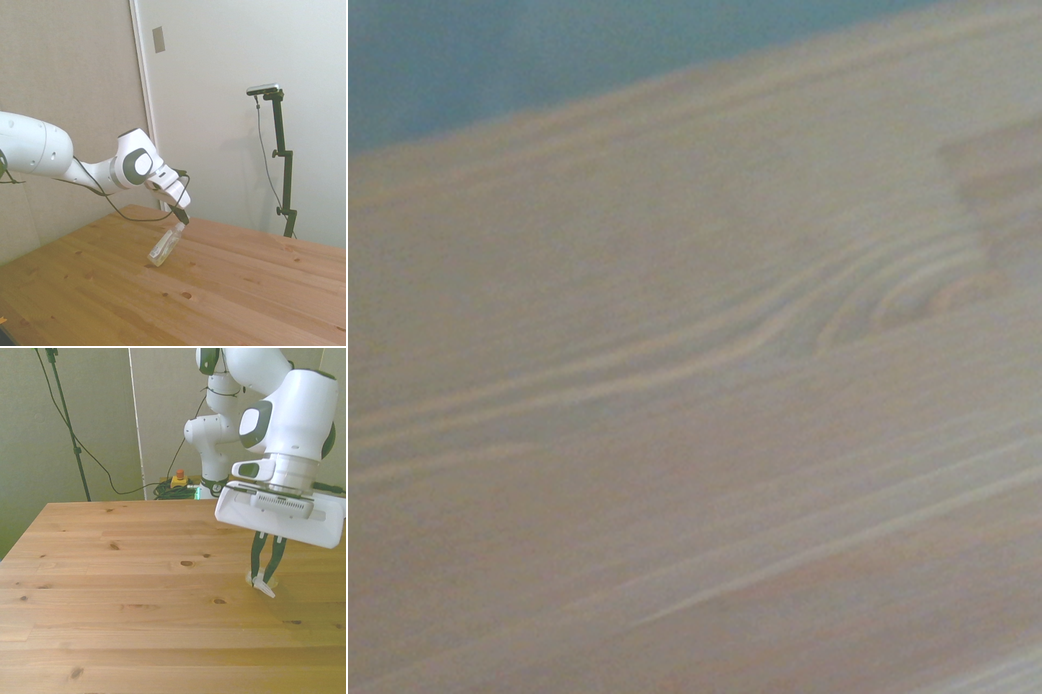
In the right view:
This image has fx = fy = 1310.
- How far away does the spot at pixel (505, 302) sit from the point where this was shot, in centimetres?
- 31.1cm.
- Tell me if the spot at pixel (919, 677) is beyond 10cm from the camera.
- Yep.
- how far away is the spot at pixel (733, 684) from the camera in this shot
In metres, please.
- 0.273m.
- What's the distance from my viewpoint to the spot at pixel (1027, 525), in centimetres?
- 29.3cm.
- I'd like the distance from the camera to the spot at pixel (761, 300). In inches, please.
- 12.4in.
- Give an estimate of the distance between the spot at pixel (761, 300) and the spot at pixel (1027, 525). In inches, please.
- 3.2in.
